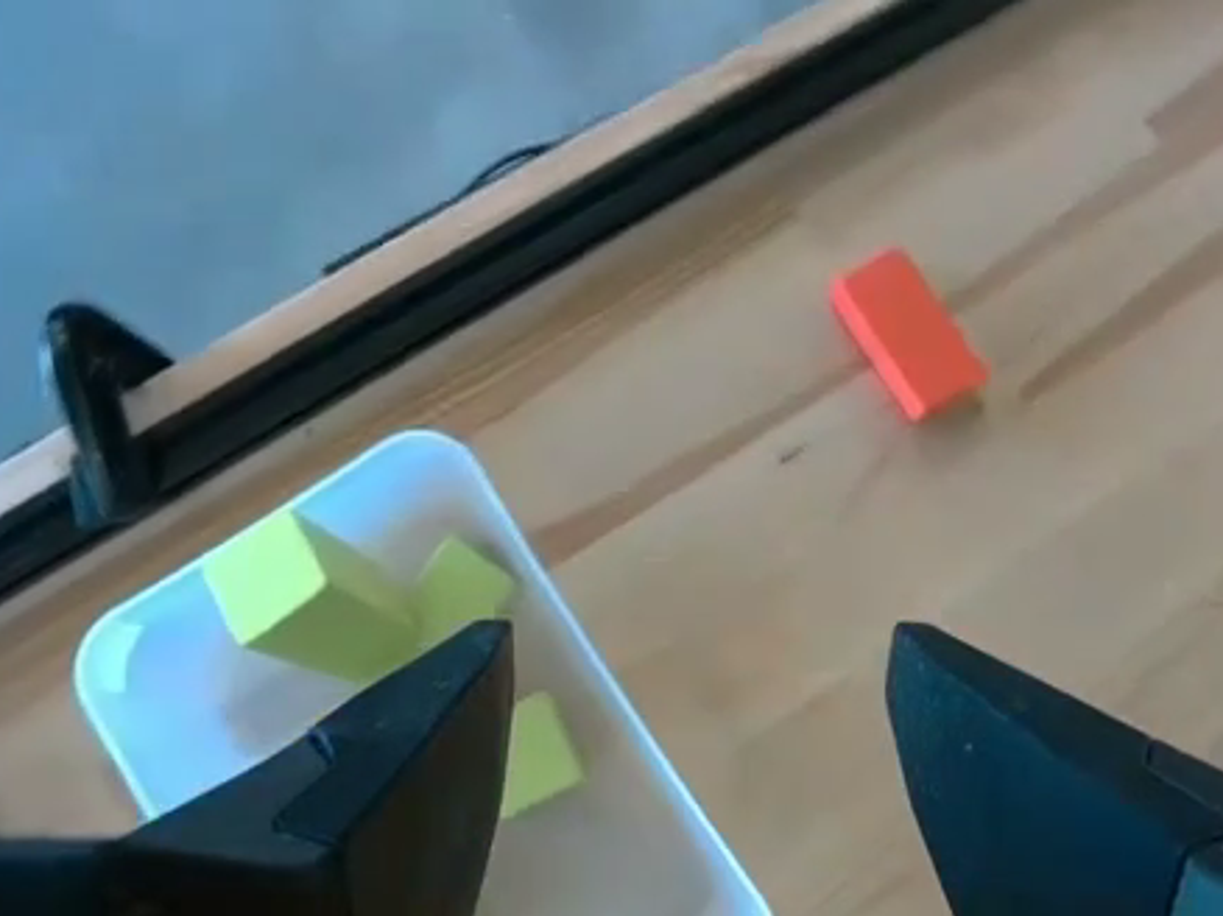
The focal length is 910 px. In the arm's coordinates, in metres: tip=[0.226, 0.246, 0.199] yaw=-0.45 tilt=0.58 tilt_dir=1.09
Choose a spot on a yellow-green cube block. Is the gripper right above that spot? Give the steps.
Yellow-green cube block: at (314, 610)
Spot straight below the gripper: (652, 702)
Gap right in the image ≈ -0.097 m
Gap up in the image ≈ 0.024 m
Image right, in the arm's axes = (cos(yaw), sin(yaw)) = (cos(-0.45), sin(-0.45)) = (0.900, -0.435)
Image up, in the arm's axes = (-sin(yaw), cos(yaw)) = (0.435, 0.900)
Move = gap right × image right + gap up × image up = -0.097 × (0.900, -0.435) + 0.024 × (0.435, 0.900) = (-0.077, 0.064) m
New position = tip + move = (0.226, 0.246) + (-0.077, 0.064) = (0.149, 0.310) m
Distance to move = √((-0.077)² + 0.064²) = 0.100 m
Lined up (within 0.02 m)? 0.100 ≥ 0.02, so no
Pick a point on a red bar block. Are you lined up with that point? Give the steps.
Red bar block: at (892, 311)
Spot straight below the gripper: (652, 702)
Gap right in the image ≈ 0.089 m
Gap up in the image ≈ 0.142 m
Image right, in the arm's axes = (cos(yaw), sin(yaw)) = (cos(-0.45), sin(-0.45)) = (0.900, -0.435)
Image up, in the arm's axes = (-sin(yaw), cos(yaw)) = (0.435, 0.900)
Move = gap right × image right + gap up × image up = 0.089 × (0.900, -0.435) + 0.142 × (0.435, 0.900) = (0.142, 0.089) m
New position = tip + move = (0.226, 0.246) + (0.142, 0.089) = (0.368, 0.335) m
Distance to move = √(0.142² + 0.089²) = 0.168 m
Lined up (within 0.02 m)? 0.168 ≥ 0.02, so no
